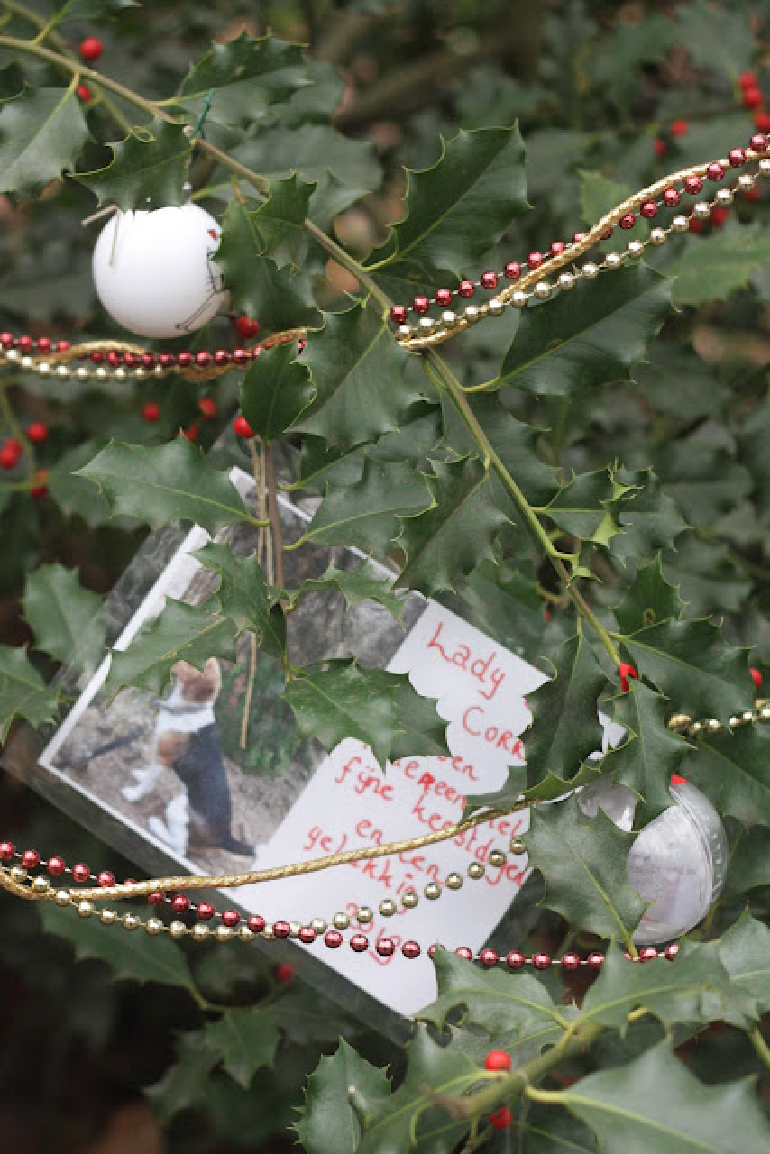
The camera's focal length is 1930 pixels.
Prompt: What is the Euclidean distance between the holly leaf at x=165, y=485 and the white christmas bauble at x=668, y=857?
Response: 22.4 centimeters

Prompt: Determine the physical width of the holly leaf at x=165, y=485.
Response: 3.4 centimeters

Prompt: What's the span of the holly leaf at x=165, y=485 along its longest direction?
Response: 6.2 centimeters

